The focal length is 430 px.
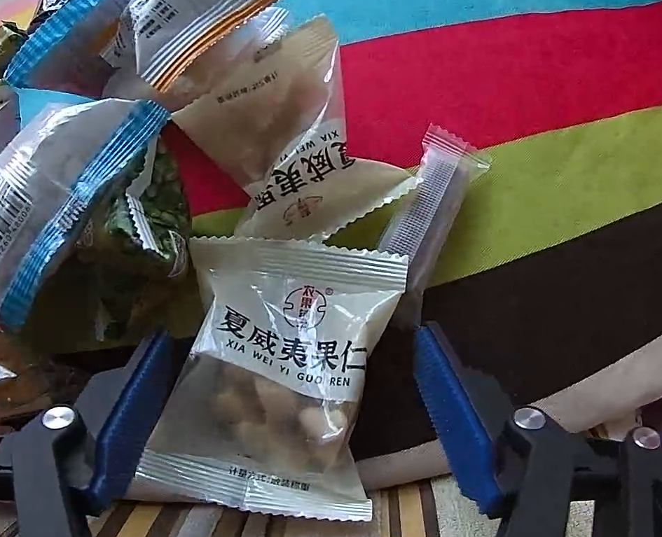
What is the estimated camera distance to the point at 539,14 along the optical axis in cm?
16.8

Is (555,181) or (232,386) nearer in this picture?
(232,386)

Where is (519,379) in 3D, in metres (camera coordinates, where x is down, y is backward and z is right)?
(0.035, -0.120, 0.058)

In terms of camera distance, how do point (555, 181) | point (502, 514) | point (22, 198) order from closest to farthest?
point (502, 514), point (22, 198), point (555, 181)

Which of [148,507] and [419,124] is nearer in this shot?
[148,507]

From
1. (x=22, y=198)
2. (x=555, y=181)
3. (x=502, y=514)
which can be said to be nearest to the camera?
(x=502, y=514)

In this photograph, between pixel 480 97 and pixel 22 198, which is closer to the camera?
pixel 22 198

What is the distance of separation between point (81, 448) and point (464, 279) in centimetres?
11.5

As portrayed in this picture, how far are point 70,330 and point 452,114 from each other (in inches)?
6.53

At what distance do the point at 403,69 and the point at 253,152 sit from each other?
79 millimetres

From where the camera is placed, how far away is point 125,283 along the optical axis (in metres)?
0.120

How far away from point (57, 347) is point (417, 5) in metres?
0.216

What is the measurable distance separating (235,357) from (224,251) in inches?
1.33

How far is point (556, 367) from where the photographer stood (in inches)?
4.71

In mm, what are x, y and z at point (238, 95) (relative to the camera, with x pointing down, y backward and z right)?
(-54, -125, -28)

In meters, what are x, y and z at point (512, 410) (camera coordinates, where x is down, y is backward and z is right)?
(0.030, -0.082, 0.038)

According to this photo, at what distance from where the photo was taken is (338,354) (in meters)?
0.110

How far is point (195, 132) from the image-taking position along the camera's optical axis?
0.126 metres

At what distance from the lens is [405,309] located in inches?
4.90

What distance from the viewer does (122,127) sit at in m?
0.111

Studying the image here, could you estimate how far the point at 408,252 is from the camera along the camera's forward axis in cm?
12.3

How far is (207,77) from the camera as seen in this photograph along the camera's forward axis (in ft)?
0.385

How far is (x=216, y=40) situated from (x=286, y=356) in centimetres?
8.8
